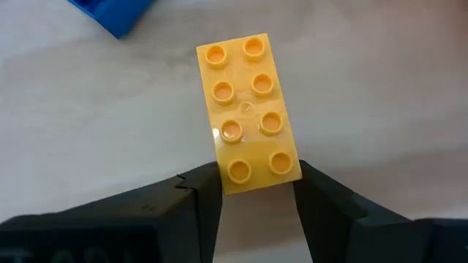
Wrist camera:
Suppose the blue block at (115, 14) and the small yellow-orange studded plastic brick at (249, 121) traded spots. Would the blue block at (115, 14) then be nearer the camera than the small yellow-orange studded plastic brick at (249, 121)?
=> Yes.
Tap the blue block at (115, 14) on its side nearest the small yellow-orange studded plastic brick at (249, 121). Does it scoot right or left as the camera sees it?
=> Left.
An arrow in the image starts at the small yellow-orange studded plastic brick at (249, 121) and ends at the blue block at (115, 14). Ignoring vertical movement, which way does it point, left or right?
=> Left.
